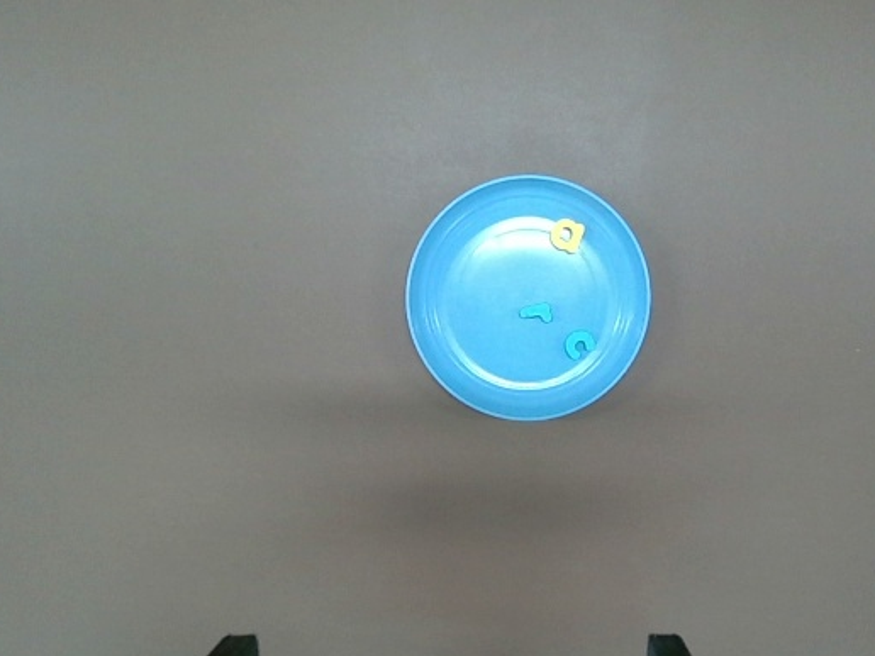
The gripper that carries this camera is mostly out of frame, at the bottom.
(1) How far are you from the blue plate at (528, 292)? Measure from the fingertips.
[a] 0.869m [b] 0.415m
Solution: [b] 0.415m
